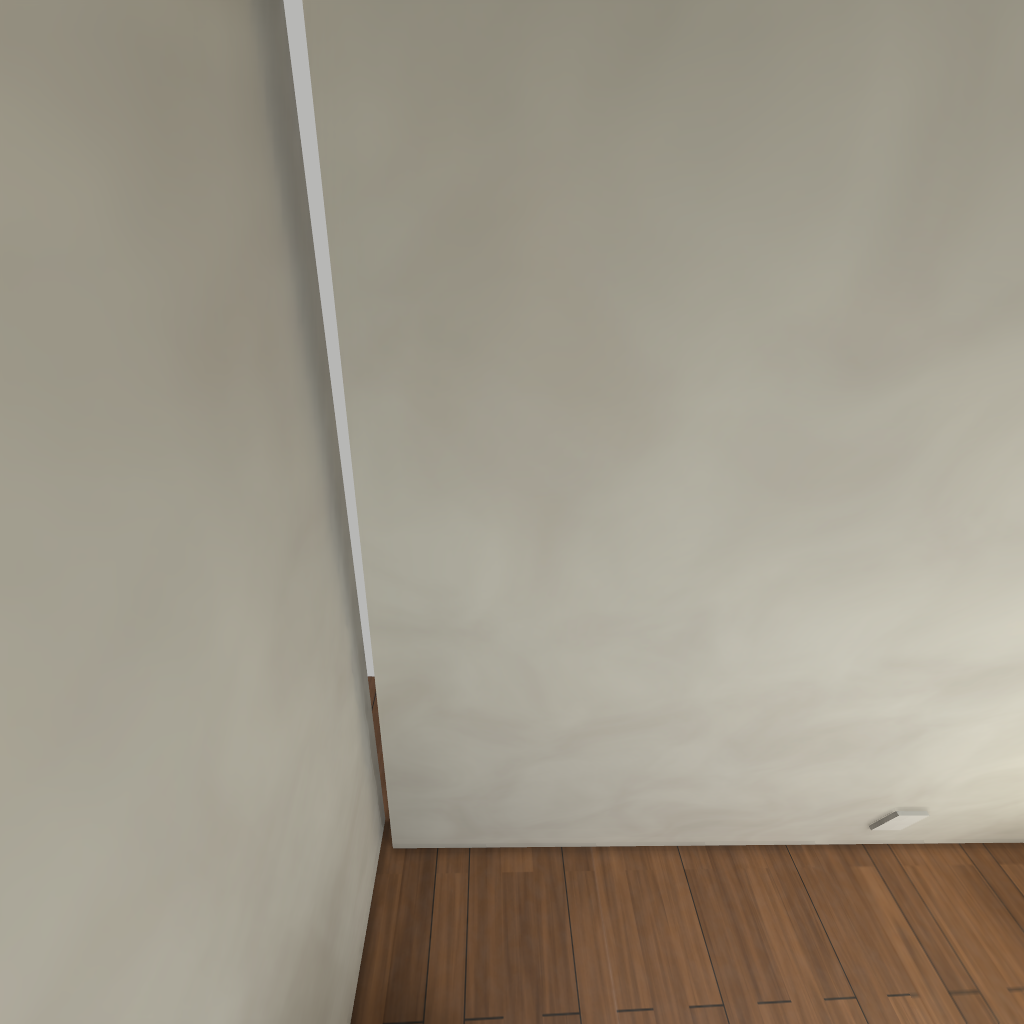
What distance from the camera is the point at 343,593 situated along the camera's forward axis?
0.812 m

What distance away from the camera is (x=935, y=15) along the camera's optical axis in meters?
0.370

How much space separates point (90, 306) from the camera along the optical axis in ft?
0.776

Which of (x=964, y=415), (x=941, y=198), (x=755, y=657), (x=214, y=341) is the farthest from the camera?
(x=755, y=657)

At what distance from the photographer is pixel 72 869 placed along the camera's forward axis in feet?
0.840

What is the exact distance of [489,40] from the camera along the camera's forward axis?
14.46 inches

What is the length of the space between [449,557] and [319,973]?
956 mm

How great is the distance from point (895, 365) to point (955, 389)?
113 millimetres

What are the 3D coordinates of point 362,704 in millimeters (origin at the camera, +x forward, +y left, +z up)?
(1081, 392, -505)

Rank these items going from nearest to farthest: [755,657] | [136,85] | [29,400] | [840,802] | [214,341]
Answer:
[29,400] < [136,85] < [214,341] < [755,657] < [840,802]

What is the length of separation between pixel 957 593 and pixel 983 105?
0.858m

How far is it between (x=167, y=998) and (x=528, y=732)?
0.867 metres

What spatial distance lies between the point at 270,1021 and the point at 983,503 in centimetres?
141.0

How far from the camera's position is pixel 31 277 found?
20.4 cm

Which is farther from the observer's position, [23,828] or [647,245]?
[647,245]

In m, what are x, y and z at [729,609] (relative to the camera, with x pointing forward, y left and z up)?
(0.855, -0.451, -0.202)

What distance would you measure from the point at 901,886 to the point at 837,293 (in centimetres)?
264.8

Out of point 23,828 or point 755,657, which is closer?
point 23,828

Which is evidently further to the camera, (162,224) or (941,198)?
(941,198)

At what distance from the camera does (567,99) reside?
392 millimetres

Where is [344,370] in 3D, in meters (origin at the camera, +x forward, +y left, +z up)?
(0.533, 0.217, 0.183)

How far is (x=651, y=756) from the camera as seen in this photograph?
125.9 centimetres

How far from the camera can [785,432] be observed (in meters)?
0.614
